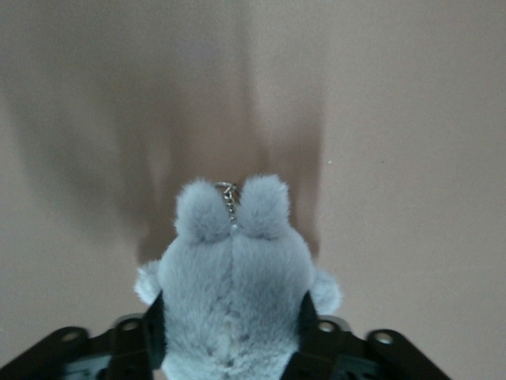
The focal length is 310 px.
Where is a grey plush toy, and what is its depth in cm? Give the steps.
Pixel: (234, 276)
Endpoints: (164, 305), (310, 255)
Apparent size = √((310 − 164)² + (305 − 255)²) = 154 px
Actual size ≈ 6.4 cm
Distance from the camera = focal length × actual size / apparent size = 310 × 6.4 / 154 = 12.9 cm
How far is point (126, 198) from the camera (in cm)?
15.3
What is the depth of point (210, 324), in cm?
11.8
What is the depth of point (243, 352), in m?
0.118
